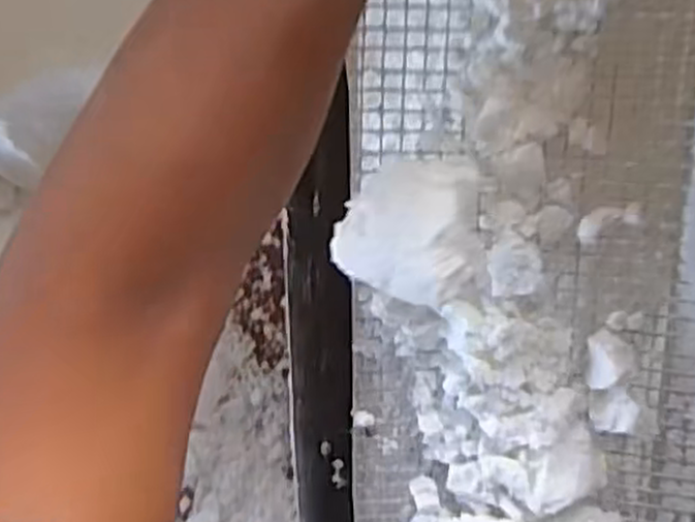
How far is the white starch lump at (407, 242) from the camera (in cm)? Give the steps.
Endpoints: (330, 242), (482, 242)
Physical size ≈ 7.1 cm
Size in pixels = 482 − 330 = 152 px
Focal length ≈ 790 px
Depth = focal length × physical size / size in pixels = 790 × 7.1 / 152 = 36.9 cm
